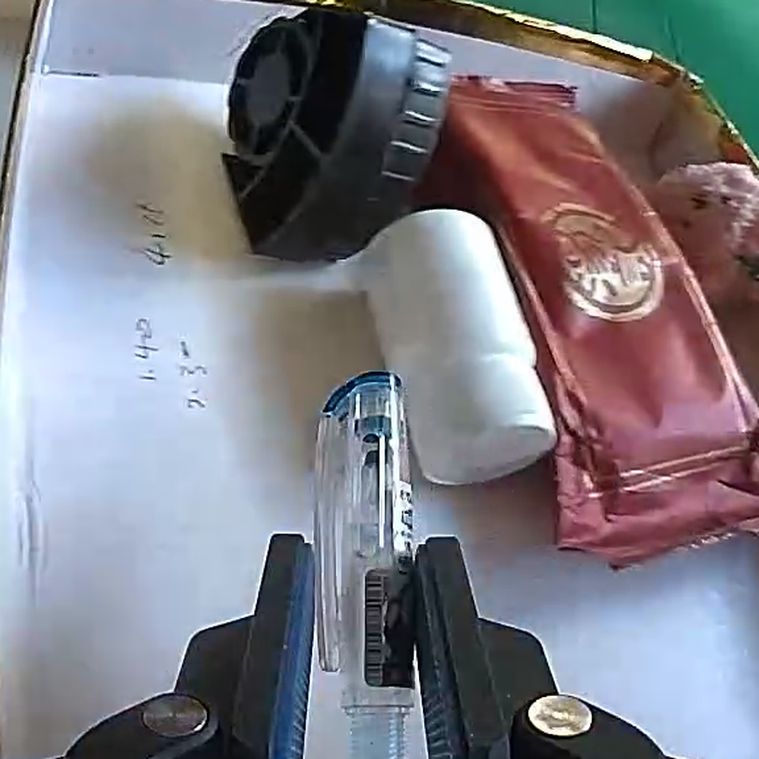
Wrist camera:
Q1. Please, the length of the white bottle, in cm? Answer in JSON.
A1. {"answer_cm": 6.3}

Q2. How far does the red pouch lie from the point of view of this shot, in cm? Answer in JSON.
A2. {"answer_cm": 19.4}

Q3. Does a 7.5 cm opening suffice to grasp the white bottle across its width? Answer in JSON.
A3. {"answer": true}

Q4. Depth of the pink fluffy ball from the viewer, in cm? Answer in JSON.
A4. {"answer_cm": 22.5}

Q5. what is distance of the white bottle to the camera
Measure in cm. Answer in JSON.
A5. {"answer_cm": 17.1}

